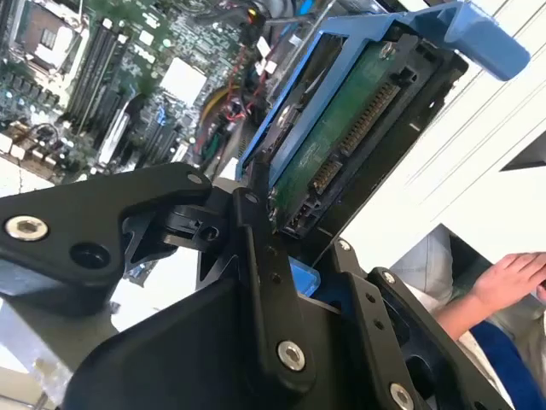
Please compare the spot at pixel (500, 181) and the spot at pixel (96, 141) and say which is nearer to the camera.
The spot at pixel (96, 141).
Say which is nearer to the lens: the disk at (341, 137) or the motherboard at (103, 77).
The disk.
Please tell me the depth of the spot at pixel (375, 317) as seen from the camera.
Approximately 3.5 in.
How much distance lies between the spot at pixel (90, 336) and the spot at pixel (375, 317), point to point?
Approximately 2.7 in.
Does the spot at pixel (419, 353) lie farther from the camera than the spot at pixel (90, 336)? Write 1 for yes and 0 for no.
1
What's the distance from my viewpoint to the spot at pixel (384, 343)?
Approximately 3.2 in.
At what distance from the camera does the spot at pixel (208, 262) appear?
Approximately 4.4 in.
